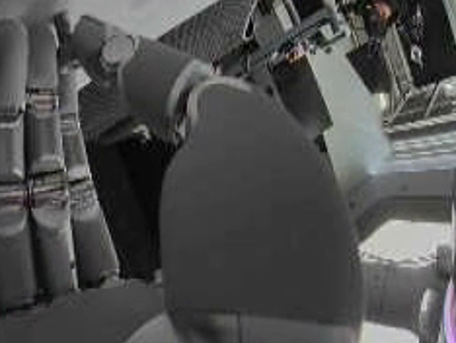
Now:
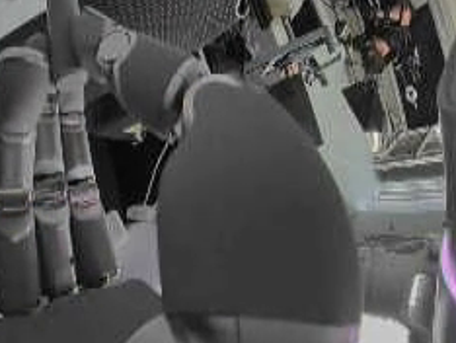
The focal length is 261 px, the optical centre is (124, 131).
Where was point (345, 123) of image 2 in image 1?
[352, 88]
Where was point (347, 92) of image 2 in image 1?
[352, 56]
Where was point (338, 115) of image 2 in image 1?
[344, 81]
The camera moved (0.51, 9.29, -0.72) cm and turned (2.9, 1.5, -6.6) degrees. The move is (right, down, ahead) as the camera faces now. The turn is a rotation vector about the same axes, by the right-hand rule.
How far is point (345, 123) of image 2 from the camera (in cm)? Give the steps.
Match in image 1: (352, 88)
Lens distortion: too large to triangulate
Depth: about 250.2 cm
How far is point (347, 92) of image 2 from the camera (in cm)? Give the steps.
Match in image 1: (352, 56)
Lens distortion: too large to triangulate
Depth: about 241.7 cm
